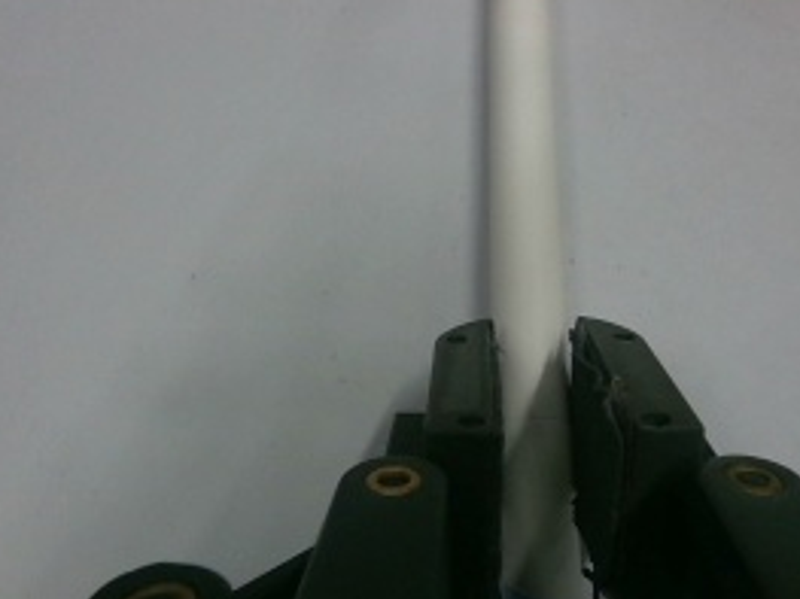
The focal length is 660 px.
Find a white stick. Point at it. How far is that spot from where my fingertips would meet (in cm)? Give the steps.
Where the fingertips would meet: pixel (527, 400), depth ≈ 11.4 cm
White stick: pixel (527, 256), depth ≈ 10.5 cm
Forward = object depth - fingertip depth = 10.5 - 11.4 = -0.9 cm
Right of the fingertips ≈ -0.1 cm
Down from the fingertips ≈ -2.3 cm
Straight-line distance = √(forward² + right² + down²) = √((-0.9)² + (-0.1)² + (-2.3)²) = 2.5 cm
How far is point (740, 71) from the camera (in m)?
0.138
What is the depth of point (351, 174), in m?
0.132
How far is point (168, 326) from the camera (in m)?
0.121
